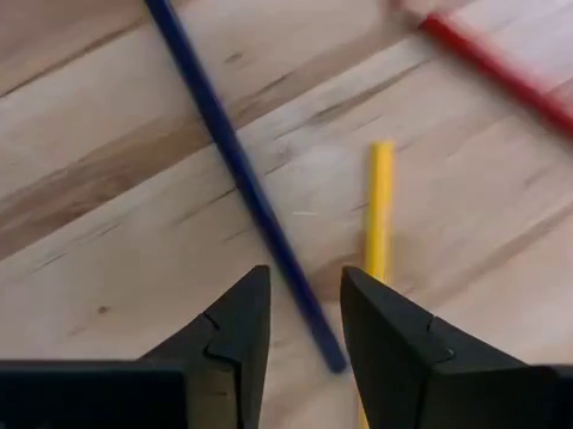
1. Which sits further from the lens, the point at (469, 386) or the point at (440, 93)?
Options: the point at (440, 93) | the point at (469, 386)
the point at (440, 93)
2. What distance separates the point at (463, 160) from the camera?
Options: 0.10 m | 0.15 m | 0.32 m | 0.22 m
0.15 m
3. From where this photo was taken, how far away is the point at (543, 253)?
Options: 0.05 m | 0.16 m | 0.03 m | 0.09 m
0.16 m
4. Is it the case that the point at (426, 343) lies farther from the camera than the point at (451, 54)?
Options: No | Yes
No
